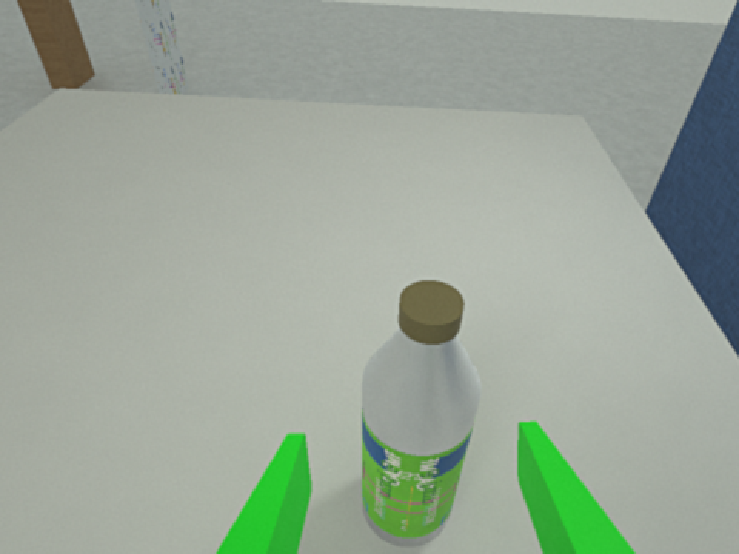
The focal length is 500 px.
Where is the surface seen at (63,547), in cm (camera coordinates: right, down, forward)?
(-19.6, 17.4, 33.9)

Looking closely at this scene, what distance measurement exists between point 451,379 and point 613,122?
8.938 ft

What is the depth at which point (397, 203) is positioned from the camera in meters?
0.65

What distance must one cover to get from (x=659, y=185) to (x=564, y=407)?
736mm

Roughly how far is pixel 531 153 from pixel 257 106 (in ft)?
1.51

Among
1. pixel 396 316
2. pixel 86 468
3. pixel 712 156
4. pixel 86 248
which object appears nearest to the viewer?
pixel 86 468

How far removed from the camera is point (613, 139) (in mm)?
2375

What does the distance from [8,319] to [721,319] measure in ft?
3.05

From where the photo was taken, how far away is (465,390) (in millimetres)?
248

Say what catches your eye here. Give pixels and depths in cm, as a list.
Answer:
- bottle (417, 417): 24.3 cm

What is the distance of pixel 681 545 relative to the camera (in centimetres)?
33.3

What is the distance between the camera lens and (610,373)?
1.458ft

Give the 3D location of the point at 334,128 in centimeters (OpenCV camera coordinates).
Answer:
(-5.4, -23.8, 81.4)

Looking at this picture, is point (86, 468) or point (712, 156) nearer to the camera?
point (86, 468)

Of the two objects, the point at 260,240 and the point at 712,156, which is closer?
the point at 260,240

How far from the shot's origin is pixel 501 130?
825 millimetres

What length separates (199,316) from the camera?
0.50 metres

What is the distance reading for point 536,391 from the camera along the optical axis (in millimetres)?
429
